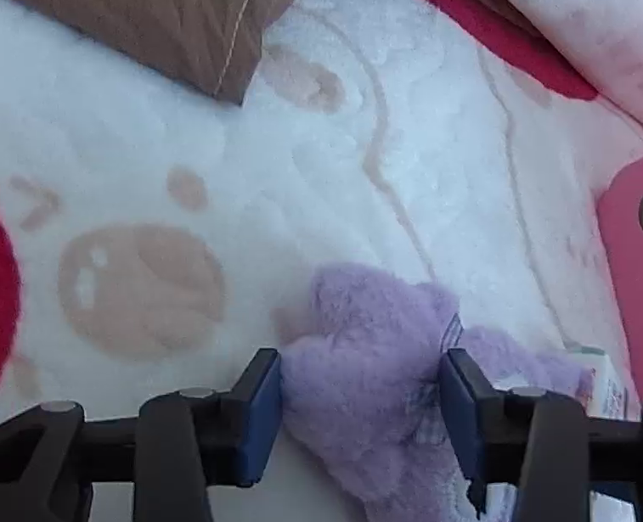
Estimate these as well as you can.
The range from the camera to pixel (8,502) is 67 millimetres.
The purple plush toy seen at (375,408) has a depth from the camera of 145 millimetres.
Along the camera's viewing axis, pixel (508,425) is 105 millimetres out.
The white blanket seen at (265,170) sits 196 millimetres from the camera.
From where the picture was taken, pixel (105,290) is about 156 millimetres away.
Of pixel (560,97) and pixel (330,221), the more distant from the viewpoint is pixel (560,97).
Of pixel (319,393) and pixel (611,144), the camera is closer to pixel (319,393).
